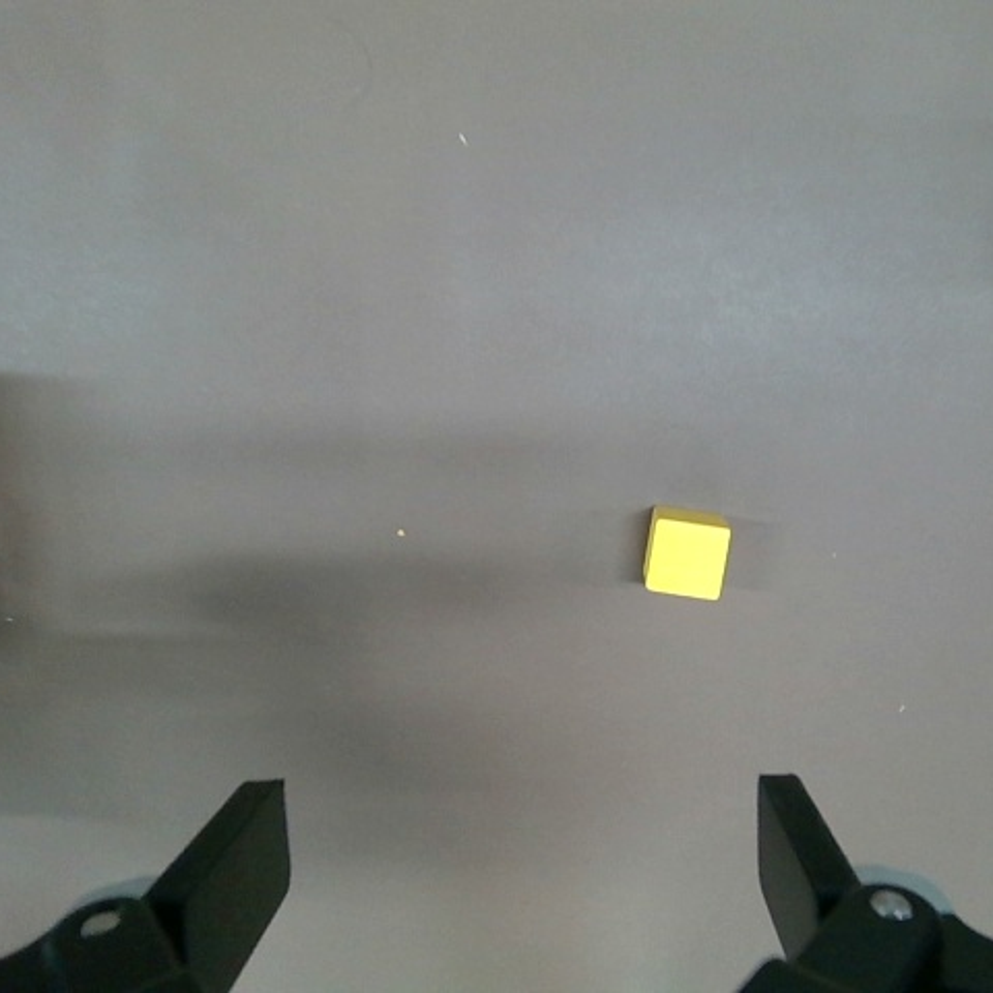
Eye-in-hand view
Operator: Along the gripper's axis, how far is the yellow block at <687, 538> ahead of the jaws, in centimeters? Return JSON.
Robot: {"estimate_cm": 36.6}
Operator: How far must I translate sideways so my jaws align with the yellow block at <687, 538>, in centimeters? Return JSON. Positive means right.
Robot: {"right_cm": 8.8}
